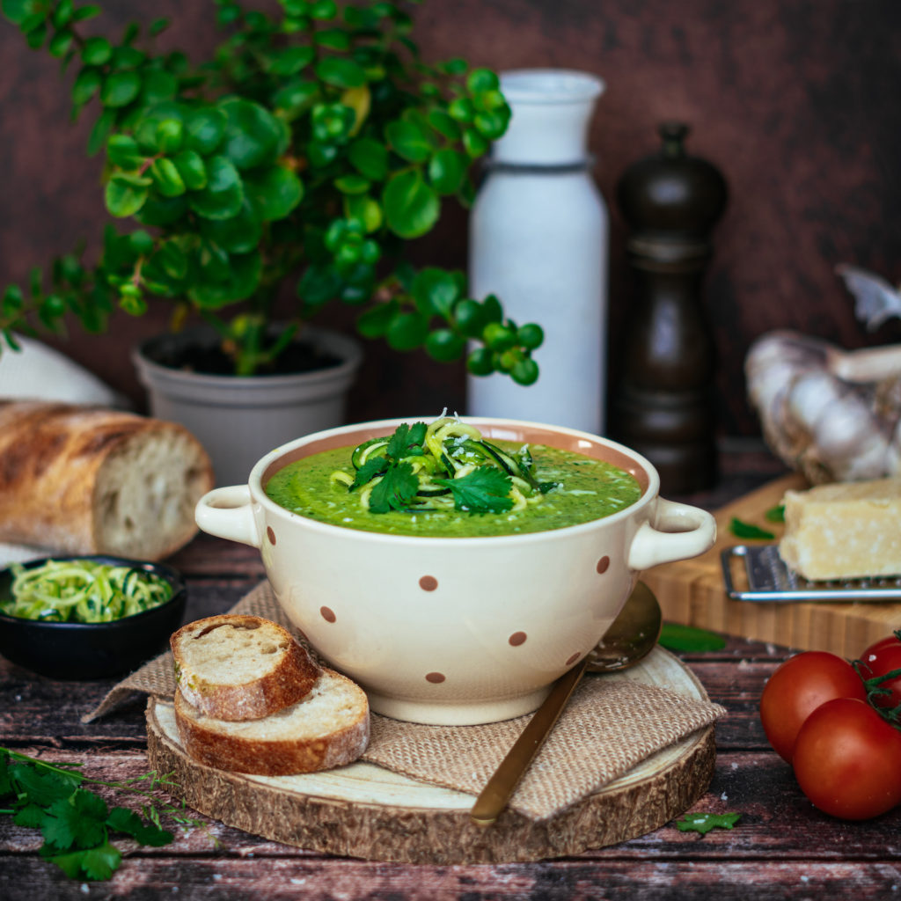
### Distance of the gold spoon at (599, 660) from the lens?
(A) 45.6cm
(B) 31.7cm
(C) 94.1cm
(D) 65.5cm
(D) 65.5cm

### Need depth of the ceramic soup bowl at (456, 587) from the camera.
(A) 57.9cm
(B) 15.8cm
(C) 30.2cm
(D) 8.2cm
(A) 57.9cm

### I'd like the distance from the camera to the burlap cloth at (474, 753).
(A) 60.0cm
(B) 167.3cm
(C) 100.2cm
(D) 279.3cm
(A) 60.0cm

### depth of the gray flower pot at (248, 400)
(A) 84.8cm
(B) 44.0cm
(A) 84.8cm

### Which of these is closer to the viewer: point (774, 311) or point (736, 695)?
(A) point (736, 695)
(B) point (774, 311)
(A) point (736, 695)

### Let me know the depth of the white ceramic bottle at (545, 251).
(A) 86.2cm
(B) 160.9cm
(A) 86.2cm

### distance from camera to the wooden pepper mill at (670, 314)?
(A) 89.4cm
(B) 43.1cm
(A) 89.4cm

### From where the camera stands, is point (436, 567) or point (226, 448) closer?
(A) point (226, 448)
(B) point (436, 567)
(B) point (436, 567)

